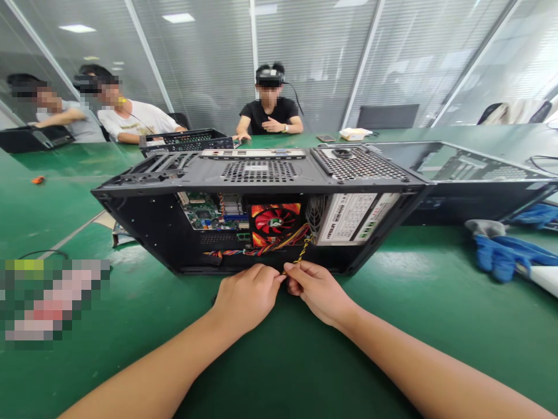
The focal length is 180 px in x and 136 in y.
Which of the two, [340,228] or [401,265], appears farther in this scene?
[401,265]

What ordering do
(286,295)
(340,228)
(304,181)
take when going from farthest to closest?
(286,295), (340,228), (304,181)

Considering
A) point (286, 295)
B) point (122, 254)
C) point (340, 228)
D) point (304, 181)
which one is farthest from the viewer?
point (122, 254)

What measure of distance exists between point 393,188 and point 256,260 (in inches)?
11.98

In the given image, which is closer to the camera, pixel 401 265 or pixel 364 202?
pixel 364 202

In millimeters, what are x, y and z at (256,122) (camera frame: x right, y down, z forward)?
(-190, -916, 1461)

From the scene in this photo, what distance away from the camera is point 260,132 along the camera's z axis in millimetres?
1521

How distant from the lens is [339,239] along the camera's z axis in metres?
0.28

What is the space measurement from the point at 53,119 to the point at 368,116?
2500 mm

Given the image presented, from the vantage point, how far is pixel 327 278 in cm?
29.1

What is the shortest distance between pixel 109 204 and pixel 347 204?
0.28m

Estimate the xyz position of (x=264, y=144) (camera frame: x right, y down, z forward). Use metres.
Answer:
(-0.110, -0.601, 1.283)

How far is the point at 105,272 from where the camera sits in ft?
1.08

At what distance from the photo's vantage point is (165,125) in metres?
1.36

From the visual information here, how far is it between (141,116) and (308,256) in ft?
5.66

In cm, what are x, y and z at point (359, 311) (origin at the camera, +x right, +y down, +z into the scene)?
(10.5, 18.0, 25.4)

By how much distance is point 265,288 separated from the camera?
0.25 m

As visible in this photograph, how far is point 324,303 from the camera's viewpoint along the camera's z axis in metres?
0.26

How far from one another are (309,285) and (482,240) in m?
0.43

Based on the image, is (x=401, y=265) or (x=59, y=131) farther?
(x=59, y=131)

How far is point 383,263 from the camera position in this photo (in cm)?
40.7

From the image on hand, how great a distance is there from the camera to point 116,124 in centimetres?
126.1

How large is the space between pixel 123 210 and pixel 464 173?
879mm
